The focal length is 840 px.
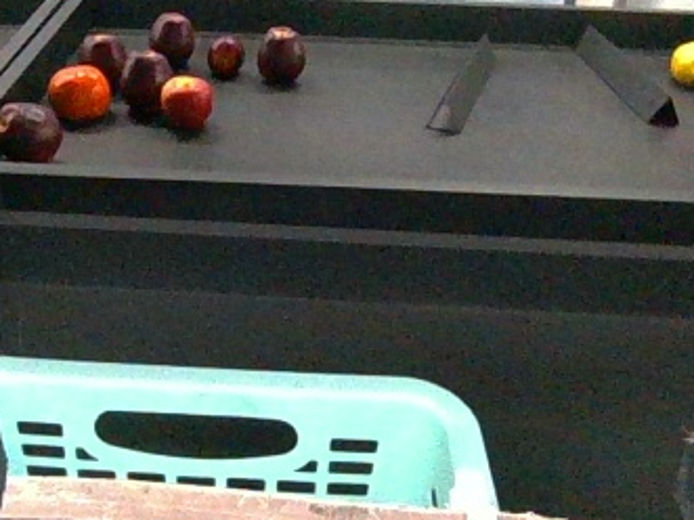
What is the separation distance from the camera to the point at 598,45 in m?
1.54

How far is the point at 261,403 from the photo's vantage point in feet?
1.41

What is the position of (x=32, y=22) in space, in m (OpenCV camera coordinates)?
(-0.533, -0.404, 1.370)

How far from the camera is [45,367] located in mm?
436

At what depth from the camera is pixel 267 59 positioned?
1345 mm

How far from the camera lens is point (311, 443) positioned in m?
0.44

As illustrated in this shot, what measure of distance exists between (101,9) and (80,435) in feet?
4.18

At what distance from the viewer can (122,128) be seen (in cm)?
118.9

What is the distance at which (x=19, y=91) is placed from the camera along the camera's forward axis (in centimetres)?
115.9

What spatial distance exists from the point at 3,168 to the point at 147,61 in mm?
365

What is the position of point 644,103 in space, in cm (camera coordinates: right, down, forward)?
(46.0, -24.3, 135.1)

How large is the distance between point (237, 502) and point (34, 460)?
0.936 feet

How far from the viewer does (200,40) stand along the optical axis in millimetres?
1539

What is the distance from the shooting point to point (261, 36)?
1.59m

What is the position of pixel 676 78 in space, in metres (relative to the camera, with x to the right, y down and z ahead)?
(0.562, -0.312, 1.496)
